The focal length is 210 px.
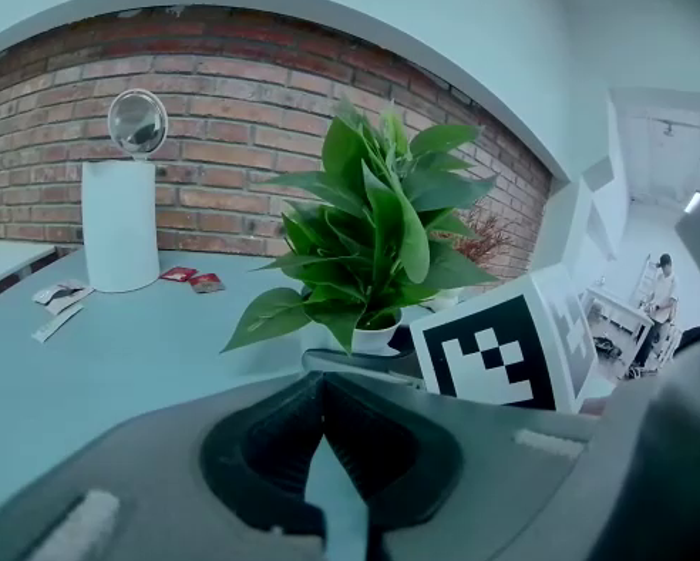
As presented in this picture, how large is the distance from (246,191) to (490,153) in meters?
0.933

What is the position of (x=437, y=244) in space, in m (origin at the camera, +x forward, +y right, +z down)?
(0.173, 0.072, -0.029)

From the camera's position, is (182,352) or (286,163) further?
(286,163)

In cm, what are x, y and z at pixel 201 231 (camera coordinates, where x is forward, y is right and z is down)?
(46.2, -37.9, -12.6)

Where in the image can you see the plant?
[372,229]

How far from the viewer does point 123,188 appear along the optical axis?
0.199m

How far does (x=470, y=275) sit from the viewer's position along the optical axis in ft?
0.502

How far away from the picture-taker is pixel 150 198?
25.5cm

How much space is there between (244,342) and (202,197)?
1.565 ft

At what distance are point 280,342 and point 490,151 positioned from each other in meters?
1.022

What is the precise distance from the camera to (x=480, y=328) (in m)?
0.100

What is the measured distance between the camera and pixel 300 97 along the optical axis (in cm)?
43.0

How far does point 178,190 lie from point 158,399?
0.492 meters

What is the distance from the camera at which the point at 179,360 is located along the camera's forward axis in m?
0.184

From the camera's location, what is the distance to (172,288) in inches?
11.85

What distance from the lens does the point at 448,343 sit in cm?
10.8

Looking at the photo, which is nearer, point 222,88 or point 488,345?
point 488,345
